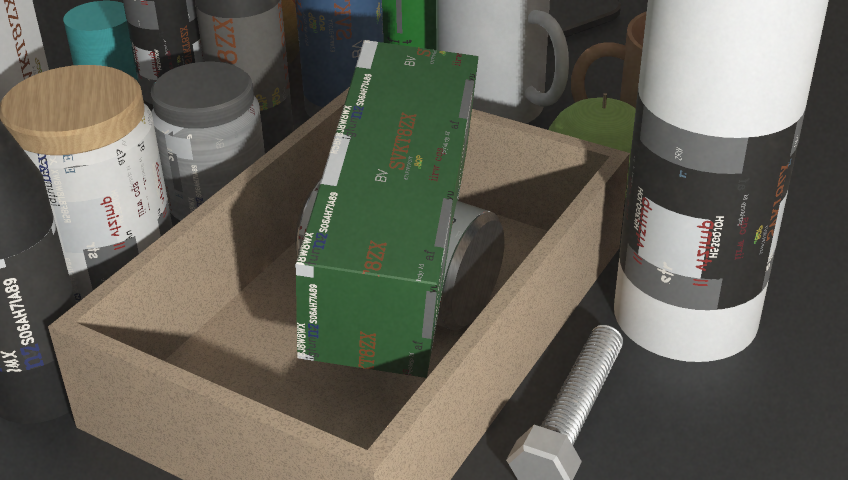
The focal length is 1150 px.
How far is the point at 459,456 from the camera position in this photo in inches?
23.93

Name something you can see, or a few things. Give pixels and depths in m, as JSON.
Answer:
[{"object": "bolt", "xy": [567, 413], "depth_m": 0.610}]

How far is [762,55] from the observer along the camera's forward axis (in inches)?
21.80

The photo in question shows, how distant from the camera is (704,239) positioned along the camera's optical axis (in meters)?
0.622

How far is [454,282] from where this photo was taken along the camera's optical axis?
0.652 meters

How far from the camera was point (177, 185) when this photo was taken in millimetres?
766

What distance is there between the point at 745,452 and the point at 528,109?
35.5 cm

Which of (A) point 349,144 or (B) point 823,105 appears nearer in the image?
(A) point 349,144

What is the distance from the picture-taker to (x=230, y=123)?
0.744 m

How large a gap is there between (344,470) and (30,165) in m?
0.224

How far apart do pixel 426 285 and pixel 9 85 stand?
0.318 meters

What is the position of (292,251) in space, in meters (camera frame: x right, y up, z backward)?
(-0.087, -0.008, -0.761)

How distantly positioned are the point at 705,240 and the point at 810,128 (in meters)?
0.307

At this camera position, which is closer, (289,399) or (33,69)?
(289,399)

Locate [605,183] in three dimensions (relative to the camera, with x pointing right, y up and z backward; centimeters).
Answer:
(10.9, 3.4, -69.2)

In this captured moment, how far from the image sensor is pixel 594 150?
2.367 ft

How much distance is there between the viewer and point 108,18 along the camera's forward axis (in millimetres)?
924
